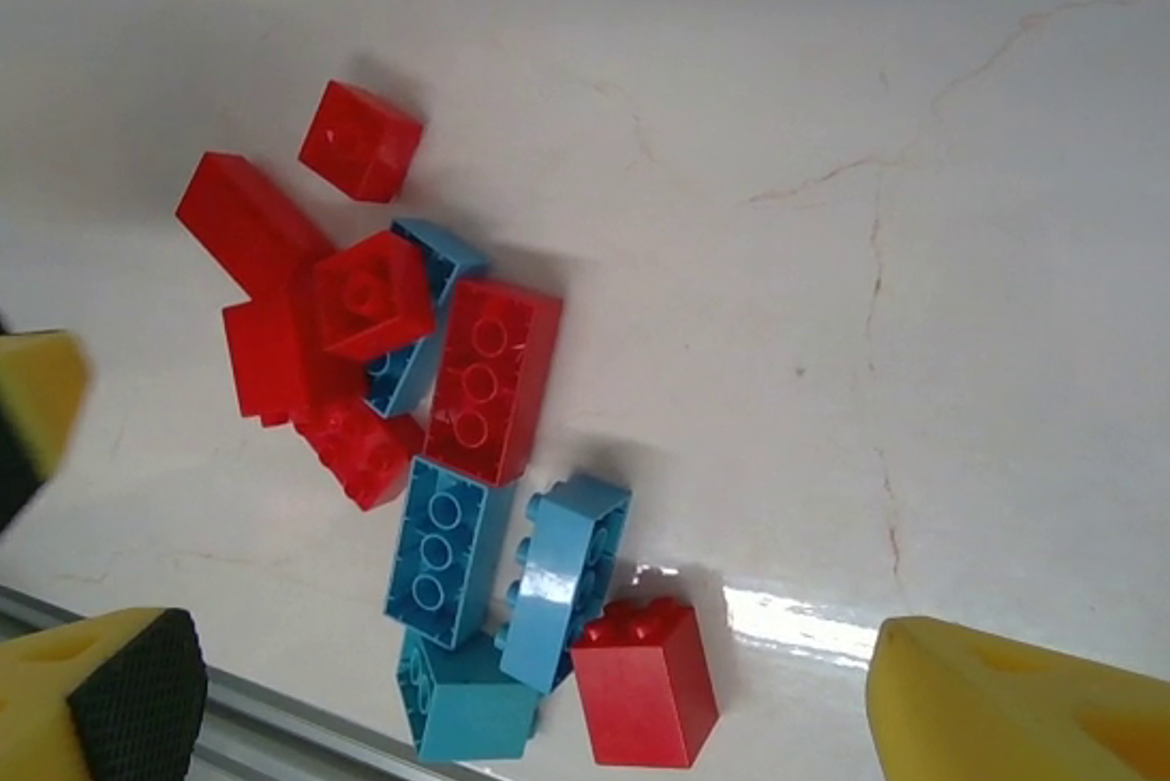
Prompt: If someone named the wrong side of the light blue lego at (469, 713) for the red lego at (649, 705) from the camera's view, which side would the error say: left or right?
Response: Left.

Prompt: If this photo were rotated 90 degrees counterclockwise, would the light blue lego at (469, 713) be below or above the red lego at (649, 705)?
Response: Below.

